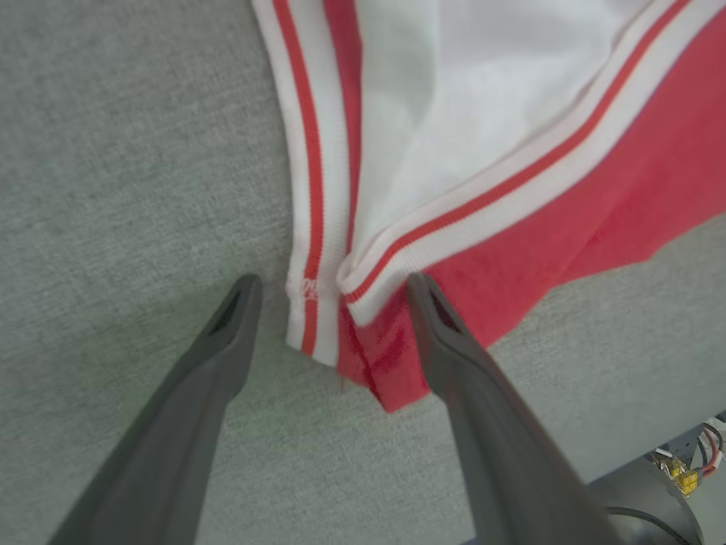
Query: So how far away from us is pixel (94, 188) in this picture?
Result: ~8.5 cm
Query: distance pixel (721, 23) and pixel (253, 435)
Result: ~19.3 cm
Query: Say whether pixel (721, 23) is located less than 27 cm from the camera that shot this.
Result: Yes
